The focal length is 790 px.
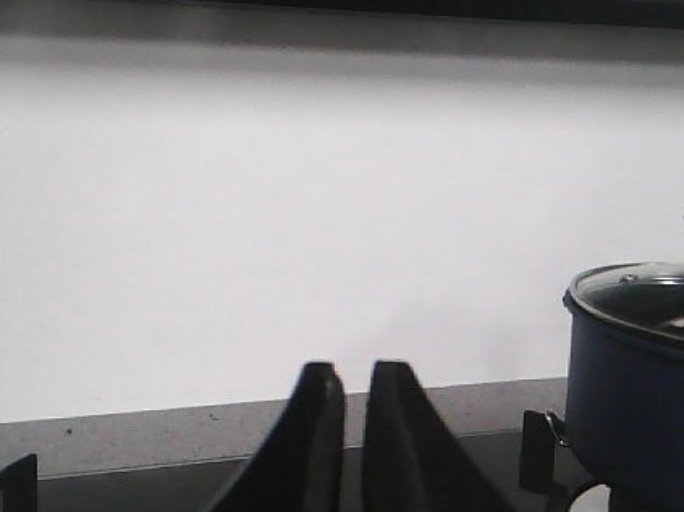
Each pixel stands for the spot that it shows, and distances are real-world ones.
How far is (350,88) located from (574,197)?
219 mm

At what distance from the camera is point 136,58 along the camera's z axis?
56.4 centimetres

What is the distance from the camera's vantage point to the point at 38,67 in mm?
551

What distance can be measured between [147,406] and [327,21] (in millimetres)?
323

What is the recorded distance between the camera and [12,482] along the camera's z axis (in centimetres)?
40.8

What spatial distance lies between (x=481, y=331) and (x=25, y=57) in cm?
41.5

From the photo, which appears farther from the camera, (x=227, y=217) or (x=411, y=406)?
(x=227, y=217)

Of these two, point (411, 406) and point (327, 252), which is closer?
point (411, 406)

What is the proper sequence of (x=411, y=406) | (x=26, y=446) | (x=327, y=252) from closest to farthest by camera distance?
(x=411, y=406) < (x=26, y=446) < (x=327, y=252)

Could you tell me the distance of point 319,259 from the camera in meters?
0.633

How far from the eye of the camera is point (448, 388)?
67.8 centimetres

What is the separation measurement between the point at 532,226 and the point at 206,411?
0.304 meters

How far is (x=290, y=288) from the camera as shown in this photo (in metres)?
0.632

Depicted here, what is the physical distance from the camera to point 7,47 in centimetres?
54.3

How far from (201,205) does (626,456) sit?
34.9cm

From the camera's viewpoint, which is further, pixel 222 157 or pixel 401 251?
pixel 401 251

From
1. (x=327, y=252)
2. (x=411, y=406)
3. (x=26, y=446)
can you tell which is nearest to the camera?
(x=411, y=406)

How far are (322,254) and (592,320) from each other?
0.278m

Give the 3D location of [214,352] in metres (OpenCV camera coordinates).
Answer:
(-0.099, 0.075, 0.629)

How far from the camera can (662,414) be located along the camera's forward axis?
1.200ft

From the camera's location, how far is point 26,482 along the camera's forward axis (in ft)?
1.365

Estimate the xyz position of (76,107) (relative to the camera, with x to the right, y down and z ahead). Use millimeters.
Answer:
(-187, -105, 563)

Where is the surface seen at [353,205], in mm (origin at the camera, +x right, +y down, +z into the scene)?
(9, -40, 629)
